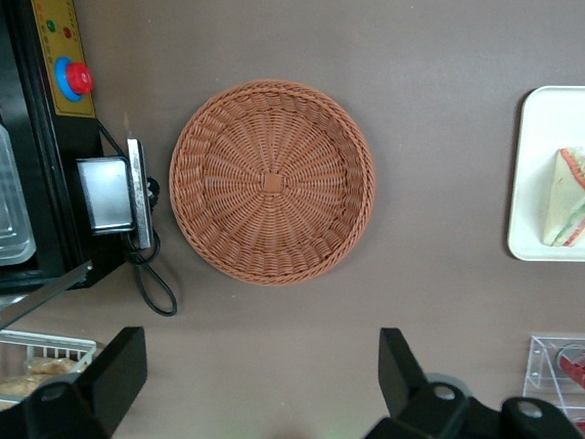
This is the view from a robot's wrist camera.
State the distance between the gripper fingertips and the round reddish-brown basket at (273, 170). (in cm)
44.7

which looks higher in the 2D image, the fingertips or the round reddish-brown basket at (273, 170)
the round reddish-brown basket at (273, 170)

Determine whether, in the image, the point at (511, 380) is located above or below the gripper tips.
below

